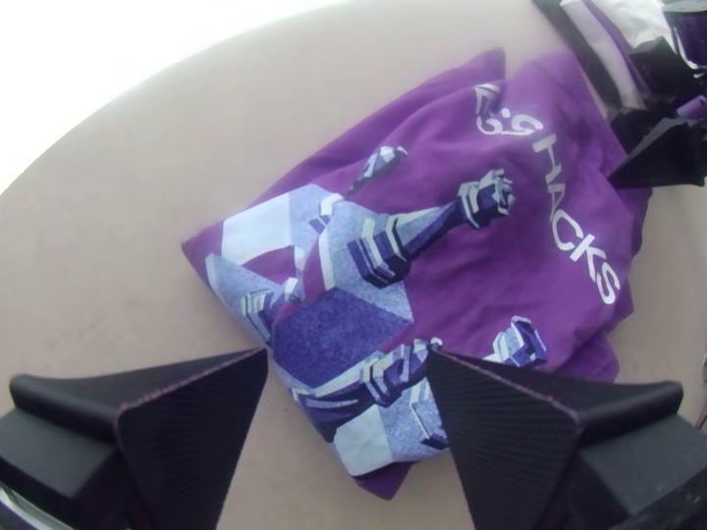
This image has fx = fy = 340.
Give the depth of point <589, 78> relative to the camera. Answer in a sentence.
That's 29.6 centimeters.
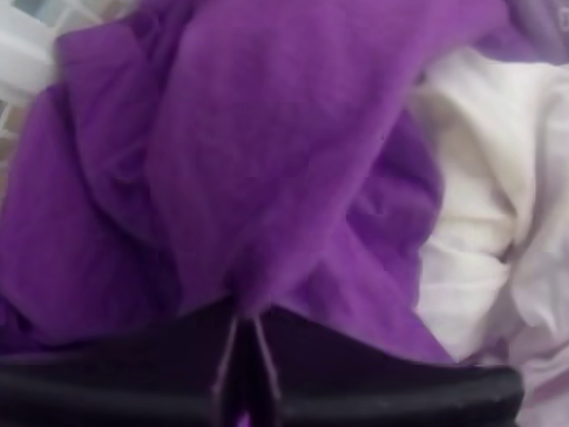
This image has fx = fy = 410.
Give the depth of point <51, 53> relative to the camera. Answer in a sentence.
That's 18.5 centimeters.
